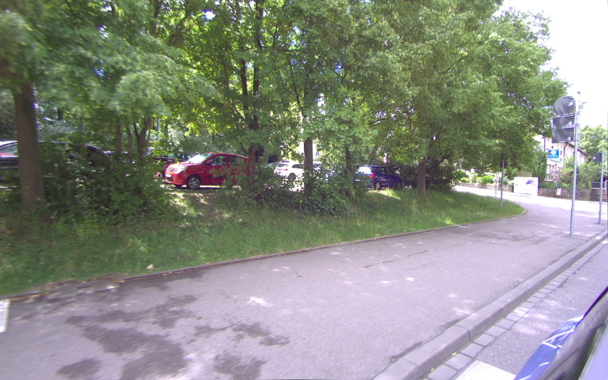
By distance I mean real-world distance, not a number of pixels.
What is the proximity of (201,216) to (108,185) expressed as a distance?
2278mm

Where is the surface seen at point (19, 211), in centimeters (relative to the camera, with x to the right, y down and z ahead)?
(-571, 48, 640)

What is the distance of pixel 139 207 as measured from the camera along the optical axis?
7497 millimetres

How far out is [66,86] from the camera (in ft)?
12.2

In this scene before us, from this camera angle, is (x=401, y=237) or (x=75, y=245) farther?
(x=401, y=237)

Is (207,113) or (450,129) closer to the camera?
(207,113)

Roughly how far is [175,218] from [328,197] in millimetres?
5179

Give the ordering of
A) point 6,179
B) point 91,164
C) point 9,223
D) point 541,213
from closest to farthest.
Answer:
point 9,223
point 6,179
point 91,164
point 541,213

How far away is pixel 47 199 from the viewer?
690 cm

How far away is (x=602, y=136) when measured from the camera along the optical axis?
218ft

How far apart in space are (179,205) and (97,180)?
6.78ft

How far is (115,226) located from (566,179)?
138 feet

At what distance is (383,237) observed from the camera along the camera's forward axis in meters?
7.93

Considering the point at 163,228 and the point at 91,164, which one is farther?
the point at 91,164

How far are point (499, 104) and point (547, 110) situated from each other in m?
2.97

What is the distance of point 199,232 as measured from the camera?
6.67m

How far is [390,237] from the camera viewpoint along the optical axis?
7.87 metres

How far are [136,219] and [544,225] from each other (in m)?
13.2

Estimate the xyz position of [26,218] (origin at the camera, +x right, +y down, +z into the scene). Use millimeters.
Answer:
(-5401, 604, 6203)

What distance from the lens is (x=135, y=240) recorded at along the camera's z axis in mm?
5897

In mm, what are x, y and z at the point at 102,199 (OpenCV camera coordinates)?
(-4607, 296, 7325)

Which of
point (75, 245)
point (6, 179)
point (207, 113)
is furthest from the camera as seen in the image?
point (207, 113)

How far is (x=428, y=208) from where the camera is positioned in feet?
44.4
